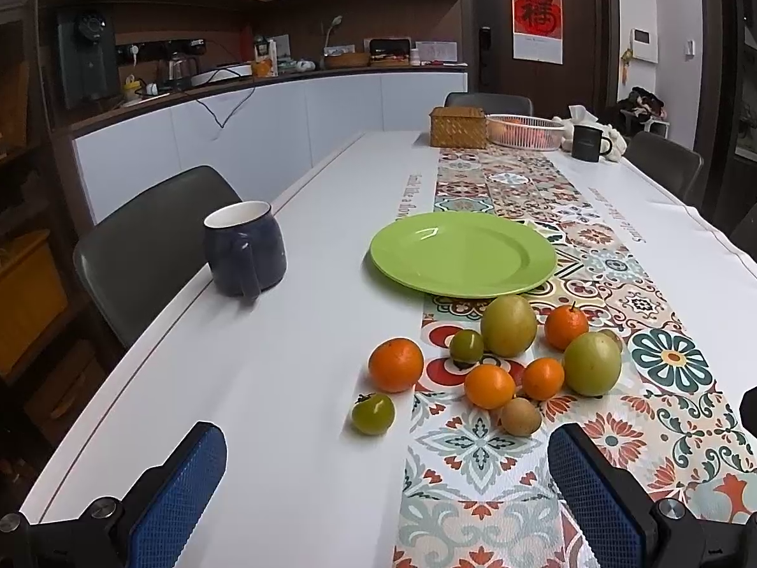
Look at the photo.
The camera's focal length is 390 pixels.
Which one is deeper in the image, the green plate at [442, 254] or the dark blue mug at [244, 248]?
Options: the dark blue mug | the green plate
the green plate
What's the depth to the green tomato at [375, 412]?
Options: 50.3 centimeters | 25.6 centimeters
25.6 centimeters
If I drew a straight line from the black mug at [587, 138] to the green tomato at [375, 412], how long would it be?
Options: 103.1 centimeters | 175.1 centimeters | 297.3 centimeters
103.1 centimeters
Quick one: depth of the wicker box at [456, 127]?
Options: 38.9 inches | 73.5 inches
38.9 inches
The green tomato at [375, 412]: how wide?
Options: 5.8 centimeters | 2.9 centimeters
2.9 centimeters
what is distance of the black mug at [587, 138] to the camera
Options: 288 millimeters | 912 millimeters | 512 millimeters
912 millimeters
